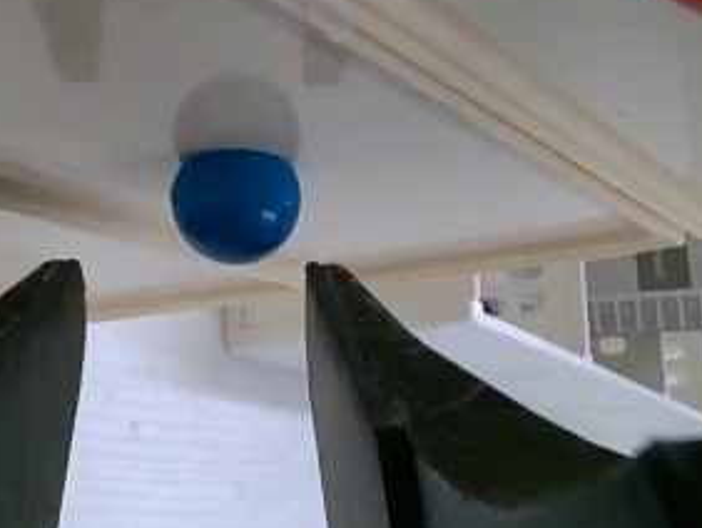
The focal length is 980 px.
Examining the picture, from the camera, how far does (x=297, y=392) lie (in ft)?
1.145

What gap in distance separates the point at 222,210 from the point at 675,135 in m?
0.062

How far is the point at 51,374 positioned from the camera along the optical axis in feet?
0.398

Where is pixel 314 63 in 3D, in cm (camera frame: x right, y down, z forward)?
(-0.4, -2.2, 10.7)

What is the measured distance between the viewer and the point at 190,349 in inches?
12.02

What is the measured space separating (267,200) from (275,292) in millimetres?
94

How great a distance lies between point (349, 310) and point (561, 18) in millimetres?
42

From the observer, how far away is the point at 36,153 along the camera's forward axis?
0.444ft

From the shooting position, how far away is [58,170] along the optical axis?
0.472 ft

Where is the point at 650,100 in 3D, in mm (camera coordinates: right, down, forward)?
(36, -20, 122)

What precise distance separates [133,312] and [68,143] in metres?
0.129

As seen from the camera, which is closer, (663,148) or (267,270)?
(663,148)

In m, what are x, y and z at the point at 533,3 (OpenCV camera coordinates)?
(0.018, -0.025, 0.096)

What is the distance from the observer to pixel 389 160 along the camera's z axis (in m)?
0.143

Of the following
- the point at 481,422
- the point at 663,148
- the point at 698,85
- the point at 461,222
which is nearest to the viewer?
the point at 481,422

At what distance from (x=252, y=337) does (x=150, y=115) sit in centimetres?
20.0

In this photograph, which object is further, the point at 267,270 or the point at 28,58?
the point at 267,270

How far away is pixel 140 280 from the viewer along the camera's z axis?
0.724 feet

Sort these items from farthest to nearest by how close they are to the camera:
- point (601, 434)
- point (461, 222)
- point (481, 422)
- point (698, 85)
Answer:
1. point (601, 434)
2. point (461, 222)
3. point (698, 85)
4. point (481, 422)

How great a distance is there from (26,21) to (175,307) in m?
0.157

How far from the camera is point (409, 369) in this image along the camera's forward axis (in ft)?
0.329

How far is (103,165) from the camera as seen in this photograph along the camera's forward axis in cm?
14.2
